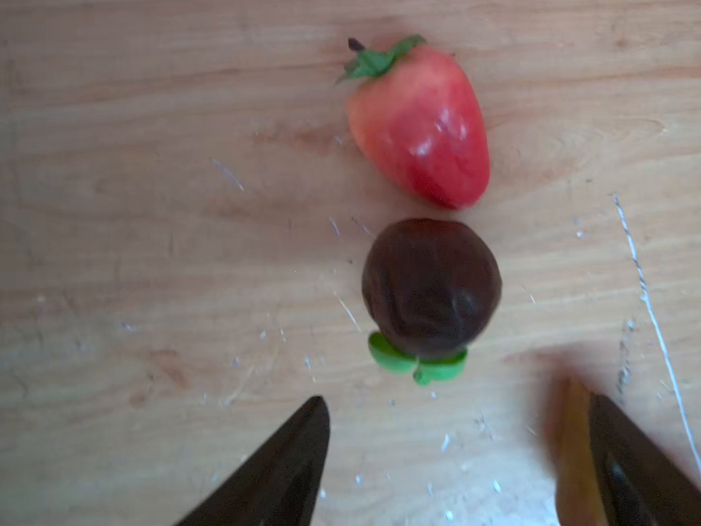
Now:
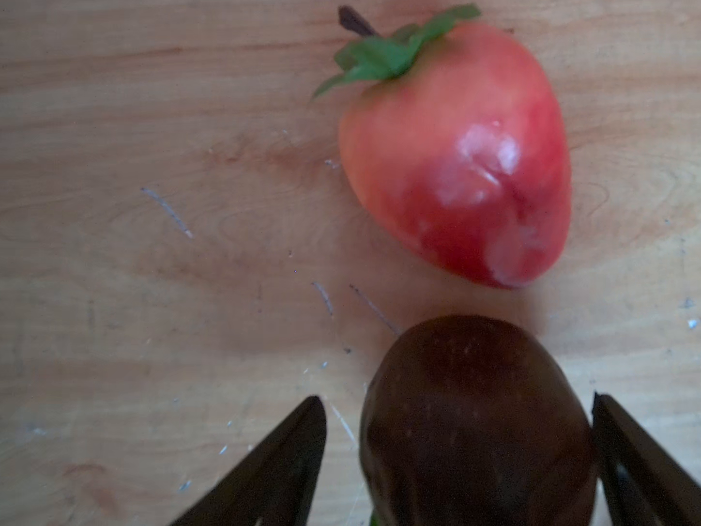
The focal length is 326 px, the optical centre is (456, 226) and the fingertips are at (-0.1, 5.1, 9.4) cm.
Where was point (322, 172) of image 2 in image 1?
[332, 145]
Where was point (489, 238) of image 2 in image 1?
[440, 168]
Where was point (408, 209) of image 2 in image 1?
[390, 148]
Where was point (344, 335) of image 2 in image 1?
[348, 251]
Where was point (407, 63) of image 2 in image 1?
[386, 66]
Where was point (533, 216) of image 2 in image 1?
[462, 152]
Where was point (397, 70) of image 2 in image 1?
[381, 70]
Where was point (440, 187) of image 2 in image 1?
[408, 134]
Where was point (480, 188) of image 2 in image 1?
[431, 135]
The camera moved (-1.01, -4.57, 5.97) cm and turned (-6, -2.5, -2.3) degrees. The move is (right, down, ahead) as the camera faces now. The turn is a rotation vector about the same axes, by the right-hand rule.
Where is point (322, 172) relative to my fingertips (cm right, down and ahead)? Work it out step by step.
In image 1: (332, 145)
Lens distortion: small, but non-square pixels can throw off triangulation
Estimated depth ≈ 12.1 cm
Right of the camera = (x − centre x) × depth / focal length = (322 − 456) × 12.1 / 326 = -5.0 cm
Down from the camera = (y − centre y) × depth / focal length = (172 − 226) × 12.1 / 326 = -2.0 cm
Offset = (right, down, depth) − fingertips = (-5.0, -2.0, 12.1) − (-0.1, 5.1, 9.4) = (-4.9, -7.1, 2.7) cm
Between the fingers? no
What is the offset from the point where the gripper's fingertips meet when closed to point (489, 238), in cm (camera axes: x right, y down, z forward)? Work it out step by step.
In image 1: (440, 168)
Lens distortion: small, but non-square pixels can throw off triangulation
Estimated depth ≈ 8.1 cm
Right of the camera = (x − centre x) × depth / focal length = (489 − 456) × 8.1 / 326 = 0.8 cm
Down from the camera = (y − centre y) × depth / focal length = (238 − 226) × 8.1 / 326 = 0.3 cm
Offset = (right, down, depth) − fingertips = (0.8, 0.3, 8.1) − (-0.1, 5.1, 9.4) = (0.9, -4.8, -1.3) cm
Between the fingers? no
